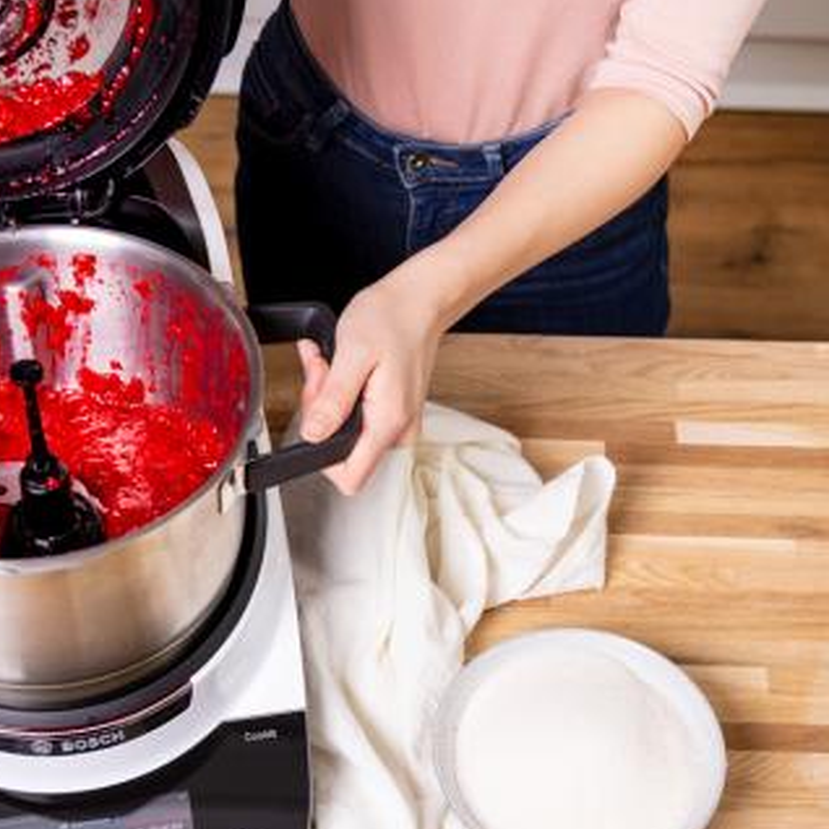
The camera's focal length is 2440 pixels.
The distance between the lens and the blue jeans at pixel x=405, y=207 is 197.7 cm.
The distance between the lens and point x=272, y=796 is 151.7 cm.
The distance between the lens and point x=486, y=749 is 157.1 cm.
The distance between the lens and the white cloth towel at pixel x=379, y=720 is 160.4 cm.
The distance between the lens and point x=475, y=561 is 167.6 cm.
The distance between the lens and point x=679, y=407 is 183.7 cm.
